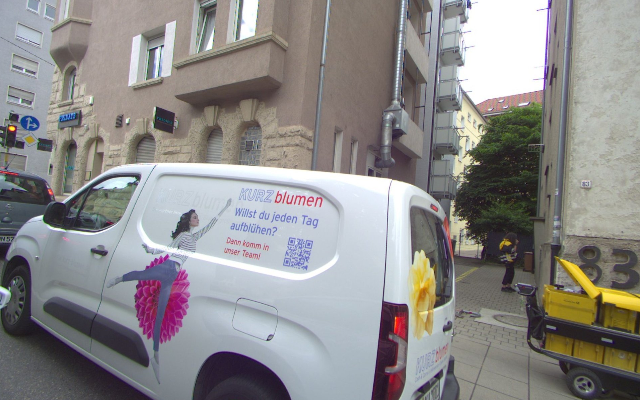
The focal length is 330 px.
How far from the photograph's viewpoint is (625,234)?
4.51 metres

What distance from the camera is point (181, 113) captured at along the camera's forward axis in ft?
33.6

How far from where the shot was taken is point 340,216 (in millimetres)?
1551

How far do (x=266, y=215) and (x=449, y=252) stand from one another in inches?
46.4

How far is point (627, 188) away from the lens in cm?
455

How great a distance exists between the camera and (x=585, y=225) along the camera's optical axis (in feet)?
15.6

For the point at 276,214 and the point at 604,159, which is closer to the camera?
the point at 276,214

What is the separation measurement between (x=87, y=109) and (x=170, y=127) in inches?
241

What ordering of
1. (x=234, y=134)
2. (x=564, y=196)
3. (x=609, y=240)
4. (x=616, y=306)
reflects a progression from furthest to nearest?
(x=234, y=134), (x=564, y=196), (x=609, y=240), (x=616, y=306)

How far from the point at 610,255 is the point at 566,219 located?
2.37 ft

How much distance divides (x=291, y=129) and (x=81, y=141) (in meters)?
11.0

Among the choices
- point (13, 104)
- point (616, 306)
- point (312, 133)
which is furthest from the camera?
point (13, 104)

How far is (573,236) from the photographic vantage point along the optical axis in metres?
4.80

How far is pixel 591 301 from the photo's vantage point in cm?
377

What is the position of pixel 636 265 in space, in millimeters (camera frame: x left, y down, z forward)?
(-4166, 835, 4316)

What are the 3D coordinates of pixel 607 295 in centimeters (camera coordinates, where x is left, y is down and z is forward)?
(-367, 117, 418)

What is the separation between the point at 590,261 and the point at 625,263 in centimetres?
37

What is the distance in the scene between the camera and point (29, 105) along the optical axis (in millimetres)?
31767

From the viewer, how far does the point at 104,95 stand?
13.0 metres

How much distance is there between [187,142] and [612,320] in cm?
1006

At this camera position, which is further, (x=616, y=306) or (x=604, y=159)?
(x=604, y=159)

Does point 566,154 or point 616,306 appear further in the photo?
point 566,154

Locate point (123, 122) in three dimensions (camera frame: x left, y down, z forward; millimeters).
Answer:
(7117, -2708, 12042)
